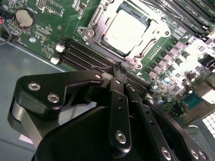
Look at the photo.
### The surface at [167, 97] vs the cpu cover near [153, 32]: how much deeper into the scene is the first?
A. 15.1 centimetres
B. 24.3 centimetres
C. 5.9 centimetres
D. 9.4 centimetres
C. 5.9 centimetres

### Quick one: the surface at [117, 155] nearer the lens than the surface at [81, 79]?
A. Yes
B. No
A. Yes

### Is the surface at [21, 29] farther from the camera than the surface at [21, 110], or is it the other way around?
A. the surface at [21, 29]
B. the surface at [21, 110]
A. the surface at [21, 29]

